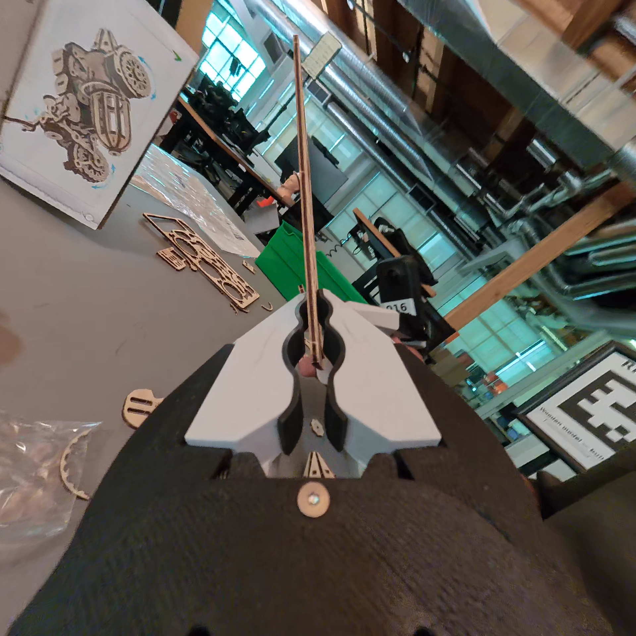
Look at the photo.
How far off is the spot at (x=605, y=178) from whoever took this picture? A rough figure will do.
In this image, the depth of the spot at (x=605, y=178) is roughly 222 cm.
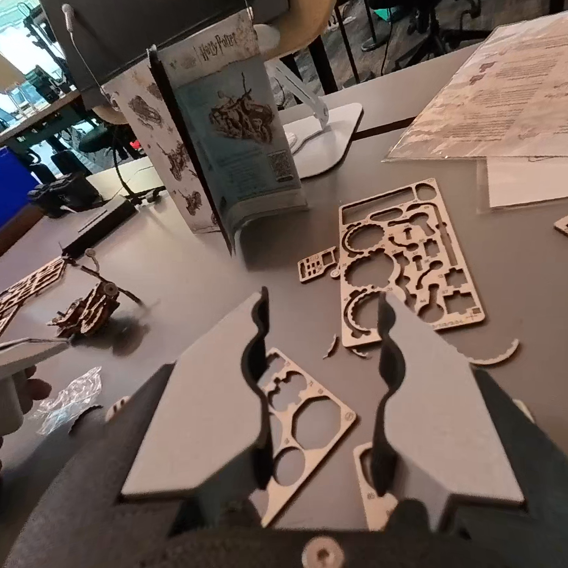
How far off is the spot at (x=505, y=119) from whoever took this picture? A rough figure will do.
In this image, the depth of the spot at (x=505, y=119) is roughly 32 cm.
